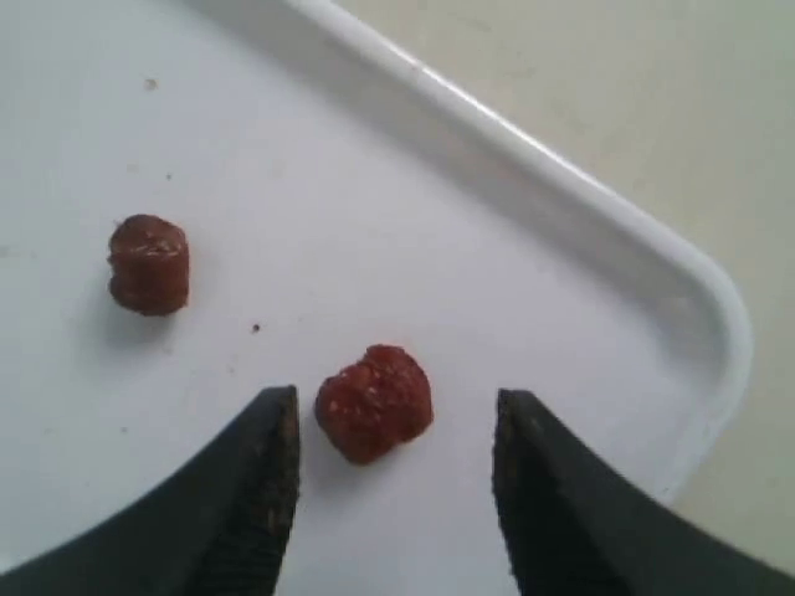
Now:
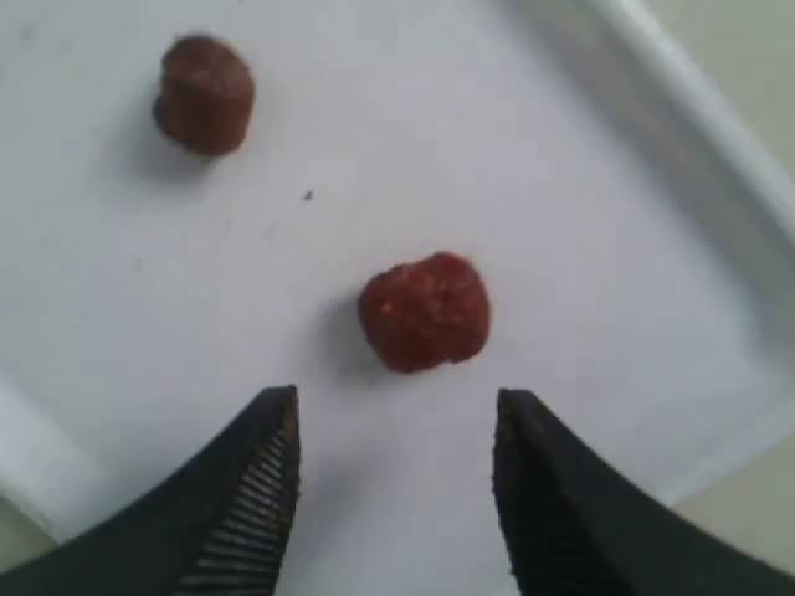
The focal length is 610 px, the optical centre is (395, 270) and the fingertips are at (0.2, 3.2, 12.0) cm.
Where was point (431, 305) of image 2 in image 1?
[370, 393]
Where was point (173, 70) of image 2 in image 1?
[119, 250]
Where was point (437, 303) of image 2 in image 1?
[374, 390]
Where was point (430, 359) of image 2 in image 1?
[382, 444]
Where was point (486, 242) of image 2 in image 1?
[415, 330]
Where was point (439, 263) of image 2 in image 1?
[370, 355]
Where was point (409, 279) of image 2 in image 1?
[348, 376]
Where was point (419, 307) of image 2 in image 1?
[360, 398]
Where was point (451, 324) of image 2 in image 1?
[390, 406]
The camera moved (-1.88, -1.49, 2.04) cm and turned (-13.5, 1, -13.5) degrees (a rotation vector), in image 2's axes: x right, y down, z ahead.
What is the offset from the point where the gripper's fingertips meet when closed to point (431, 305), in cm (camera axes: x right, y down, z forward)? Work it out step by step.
Match in image 1: (370, 393)
Lens distortion: small
With the camera's turn undone = (370, 393) rotated by (13.5, -1, 13.5) degrees = (349, 239)
Shift in x = 349 - 431 = -82 px
Pixels from centre = 349 - 395 = -46 px
Depth = (focal length · move right - pixels from centre · move ahead) / shift = (610 · (-1.88) - (-46) · 2.04) / (-82) = (-1146.8 - (-93.84)) / (-82) = -1052.96 / (-82) = 12.8 cm
Right of the camera = (x - centre x) · depth / focal length = (431 - 395) · 12.8 / 610 = 0.8 cm
Down from the camera = (y - centre y) · depth / focal length = (305 - 270) · 12.8 / 610 = 0.7 cm
From the fingertips = (right, down, depth) - fingertips = (0.8, 0.7, 12.8) - (0.2, 3.2, 12.0) = (0.6, -2.5, 0.8) cm
If I closed now, would that point be between the fingertips? no
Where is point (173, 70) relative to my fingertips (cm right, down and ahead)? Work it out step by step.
Match in image 1: (119, 250)
Lens distortion: small
With the camera's turn undone = (119, 250) rotated by (13.5, -1, 13.5) degrees = (123, 32)
Shift in x = 123 - 173 = -50 px
Pixels from centre = 123 - 395 = -272 px
Depth = (focal length · move right - pixels from centre · move ahead) / shift = (610 · (-1.88) - (-272) · 2.04) / (-50) = (-1146.8 - (-554.88)) / (-50) = -591.92 / (-50) = 11.8 cm
Right of the camera = (x - centre x) · depth / focal length = (173 - 395) · 11.8 / 610 = -4.3 cm
Down from the camera = (y - centre y) · depth / focal length = (70 - 270) · 11.8 / 610 = -3.9 cm
From the fingertips = (right, down, depth) - fingertips = (-4.3, -3.9, 11.8) - (0.2, 3.2, 12.0) = (-4.5, -7.1, -0.2) cm
If I closed now, would that point be between the fingertips? no
